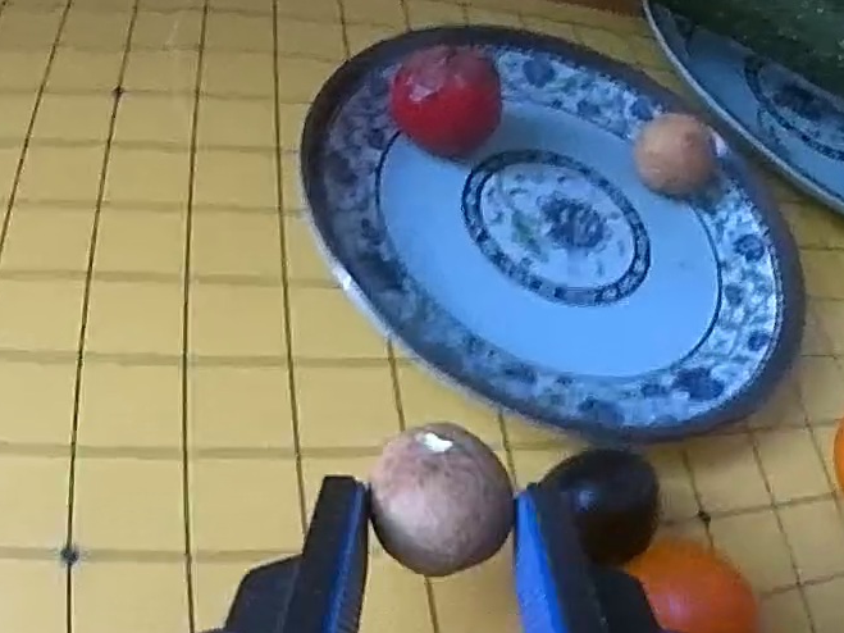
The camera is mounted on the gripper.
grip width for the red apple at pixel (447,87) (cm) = 3
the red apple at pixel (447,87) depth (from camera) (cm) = 20
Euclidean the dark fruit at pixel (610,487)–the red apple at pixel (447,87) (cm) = 11
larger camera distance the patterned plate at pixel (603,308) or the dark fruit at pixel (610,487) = patterned plate
